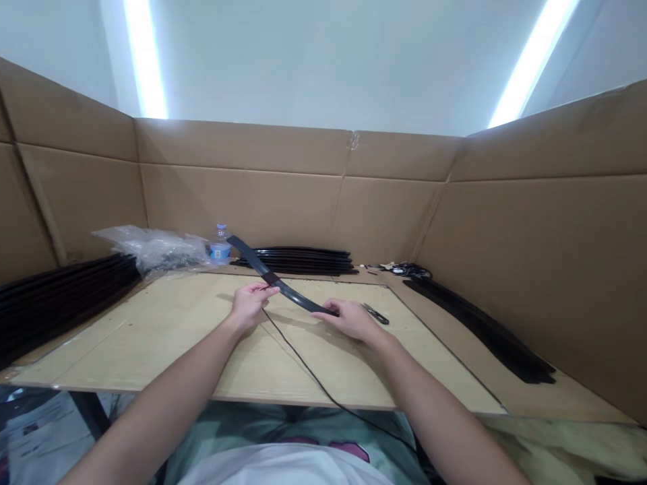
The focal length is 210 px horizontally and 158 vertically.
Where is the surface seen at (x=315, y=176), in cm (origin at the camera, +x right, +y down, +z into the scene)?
(-3.2, -30.5, 75.1)

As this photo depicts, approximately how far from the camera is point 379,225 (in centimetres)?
87.4

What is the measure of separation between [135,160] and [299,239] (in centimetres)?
68.0

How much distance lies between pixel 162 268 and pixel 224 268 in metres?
0.193

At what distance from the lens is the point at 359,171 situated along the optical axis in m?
0.764

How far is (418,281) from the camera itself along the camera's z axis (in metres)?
0.822

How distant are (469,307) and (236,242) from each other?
66.1 centimetres

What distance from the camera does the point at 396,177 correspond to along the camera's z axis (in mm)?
800

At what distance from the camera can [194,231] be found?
0.753m

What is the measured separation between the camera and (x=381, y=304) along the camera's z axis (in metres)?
0.633

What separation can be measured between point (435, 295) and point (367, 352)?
390 millimetres

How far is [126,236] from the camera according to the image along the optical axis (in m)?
0.560

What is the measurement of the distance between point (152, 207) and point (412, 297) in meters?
0.983

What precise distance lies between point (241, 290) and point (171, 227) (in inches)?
21.98

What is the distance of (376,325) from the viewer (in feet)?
1.345

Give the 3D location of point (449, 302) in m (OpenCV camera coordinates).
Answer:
(0.345, 0.225, 0.690)

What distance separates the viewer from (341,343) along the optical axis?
44.5 centimetres

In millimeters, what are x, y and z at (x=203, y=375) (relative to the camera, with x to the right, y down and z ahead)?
(-168, 250, 274)
